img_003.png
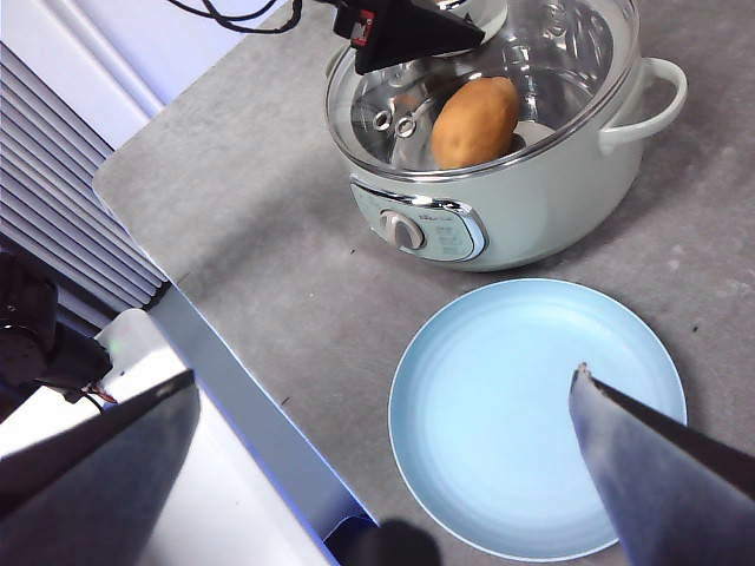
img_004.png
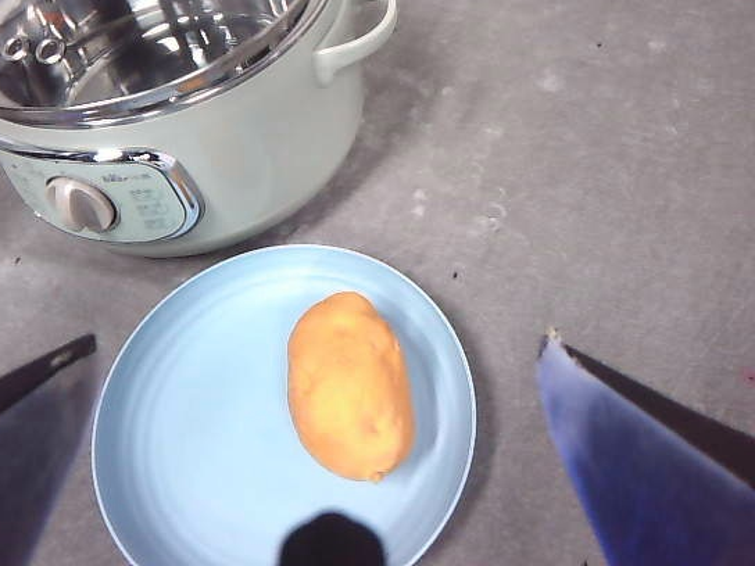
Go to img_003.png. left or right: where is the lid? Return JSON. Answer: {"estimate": "right"}
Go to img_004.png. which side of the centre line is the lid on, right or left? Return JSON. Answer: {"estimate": "left"}
